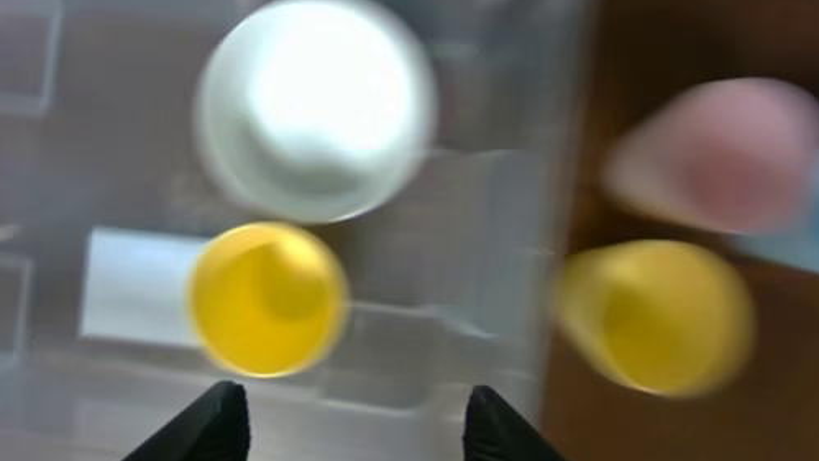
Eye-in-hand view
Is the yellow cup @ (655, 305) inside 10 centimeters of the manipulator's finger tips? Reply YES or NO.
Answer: NO.
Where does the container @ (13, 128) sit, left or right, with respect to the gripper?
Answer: left
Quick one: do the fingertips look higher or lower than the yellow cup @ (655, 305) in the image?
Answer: Lower.
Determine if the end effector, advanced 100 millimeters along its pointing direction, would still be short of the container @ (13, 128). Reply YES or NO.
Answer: YES.
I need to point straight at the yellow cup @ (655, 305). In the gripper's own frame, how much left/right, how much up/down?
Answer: 17.2 centimeters to the right, 9.1 centimeters down.
